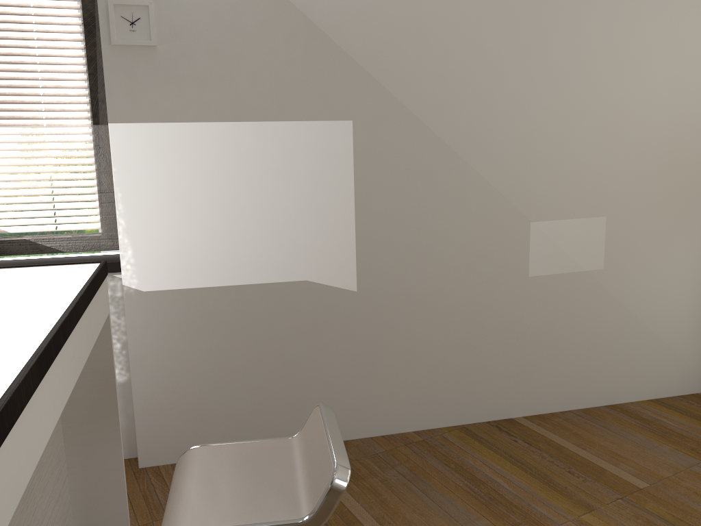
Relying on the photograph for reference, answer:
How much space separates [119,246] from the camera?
2.75 m

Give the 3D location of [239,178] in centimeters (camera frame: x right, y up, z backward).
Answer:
(-51, 39, -282)

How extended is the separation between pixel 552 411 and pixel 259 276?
6.18 feet

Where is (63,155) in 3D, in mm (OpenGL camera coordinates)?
(-1366, 513, -2888)

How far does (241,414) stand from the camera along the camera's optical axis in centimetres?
304

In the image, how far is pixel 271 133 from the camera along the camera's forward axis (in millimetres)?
2814

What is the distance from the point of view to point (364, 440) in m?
3.21

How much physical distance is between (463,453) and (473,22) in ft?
7.01

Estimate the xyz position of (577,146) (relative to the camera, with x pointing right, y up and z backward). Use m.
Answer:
(1.20, 0.62, -3.22)

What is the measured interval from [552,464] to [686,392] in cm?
135

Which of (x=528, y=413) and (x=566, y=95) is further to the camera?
(x=528, y=413)

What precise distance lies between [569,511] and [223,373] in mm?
1688

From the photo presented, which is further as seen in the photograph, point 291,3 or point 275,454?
point 291,3

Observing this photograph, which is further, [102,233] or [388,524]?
[102,233]

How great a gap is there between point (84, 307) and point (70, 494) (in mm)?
1017

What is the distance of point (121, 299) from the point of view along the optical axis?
2.90m

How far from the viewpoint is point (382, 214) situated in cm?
302

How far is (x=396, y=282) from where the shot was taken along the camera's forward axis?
3.11m

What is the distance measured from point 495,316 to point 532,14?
1554 millimetres

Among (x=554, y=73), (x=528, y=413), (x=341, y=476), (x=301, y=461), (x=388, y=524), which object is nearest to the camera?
(x=341, y=476)

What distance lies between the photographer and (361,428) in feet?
10.6

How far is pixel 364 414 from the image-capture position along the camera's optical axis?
321cm

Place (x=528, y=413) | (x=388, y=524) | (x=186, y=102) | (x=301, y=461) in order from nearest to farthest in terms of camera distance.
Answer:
(x=301, y=461)
(x=388, y=524)
(x=186, y=102)
(x=528, y=413)
